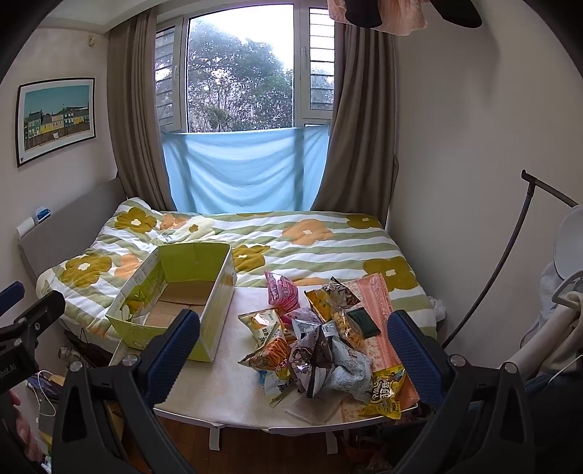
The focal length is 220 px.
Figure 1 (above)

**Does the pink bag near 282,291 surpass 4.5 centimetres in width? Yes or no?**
Yes.

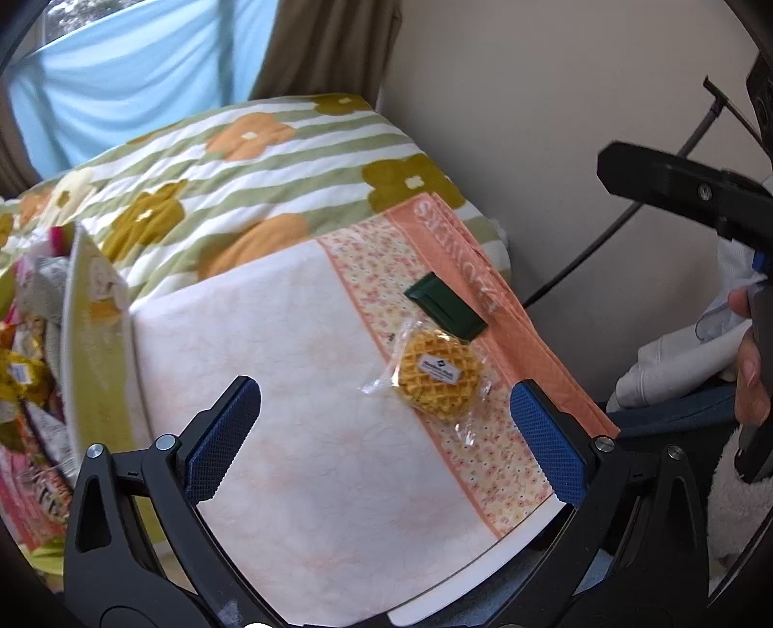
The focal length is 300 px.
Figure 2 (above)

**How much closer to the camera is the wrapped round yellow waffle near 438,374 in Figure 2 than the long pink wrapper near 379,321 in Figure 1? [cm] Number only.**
23.9

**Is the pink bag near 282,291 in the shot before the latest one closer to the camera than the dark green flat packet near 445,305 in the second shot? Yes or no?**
No.

